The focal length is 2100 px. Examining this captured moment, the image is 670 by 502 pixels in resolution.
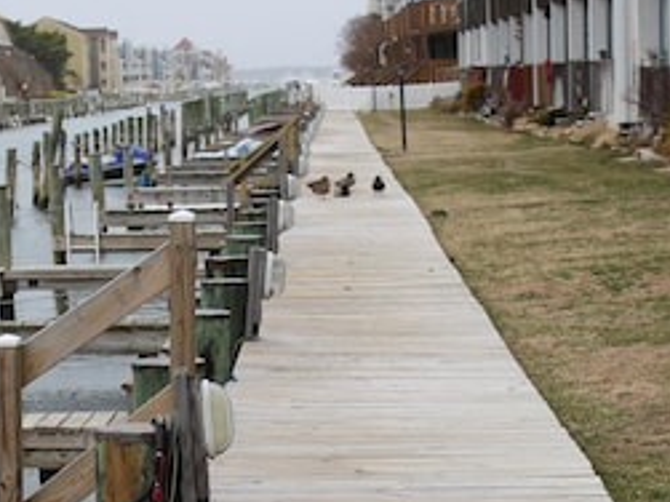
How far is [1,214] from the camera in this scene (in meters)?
31.5

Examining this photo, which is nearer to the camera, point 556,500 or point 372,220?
point 556,500

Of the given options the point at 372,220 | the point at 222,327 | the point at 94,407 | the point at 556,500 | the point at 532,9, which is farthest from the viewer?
the point at 532,9

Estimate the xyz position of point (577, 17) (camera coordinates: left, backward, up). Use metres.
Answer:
(-6.98, -61.34, 6.72)

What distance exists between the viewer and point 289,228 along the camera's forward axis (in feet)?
92.9

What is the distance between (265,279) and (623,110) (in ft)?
116

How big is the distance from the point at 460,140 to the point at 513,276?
39.3 metres

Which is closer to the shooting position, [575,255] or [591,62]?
[575,255]

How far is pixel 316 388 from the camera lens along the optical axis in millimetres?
14072

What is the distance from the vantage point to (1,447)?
883cm

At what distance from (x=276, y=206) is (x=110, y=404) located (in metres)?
2.88

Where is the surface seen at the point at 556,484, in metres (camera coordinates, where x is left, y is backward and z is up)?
(-1.13, -10.73, -1.19)

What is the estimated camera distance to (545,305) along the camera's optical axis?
19.5m

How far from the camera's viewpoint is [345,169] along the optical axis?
151 feet

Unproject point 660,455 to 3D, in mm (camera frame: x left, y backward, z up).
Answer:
(-1861, -12102, -1171)

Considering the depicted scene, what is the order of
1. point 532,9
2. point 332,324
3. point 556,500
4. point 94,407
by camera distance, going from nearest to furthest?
1. point 556,500
2. point 332,324
3. point 94,407
4. point 532,9

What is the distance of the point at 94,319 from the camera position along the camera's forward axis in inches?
350

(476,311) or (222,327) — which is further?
(476,311)

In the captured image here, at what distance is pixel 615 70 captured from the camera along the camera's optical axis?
173 feet

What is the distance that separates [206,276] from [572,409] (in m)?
4.67

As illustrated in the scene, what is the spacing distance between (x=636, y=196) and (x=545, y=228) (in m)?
5.44

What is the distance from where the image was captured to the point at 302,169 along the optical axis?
45799 mm

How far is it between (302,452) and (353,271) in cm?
1101
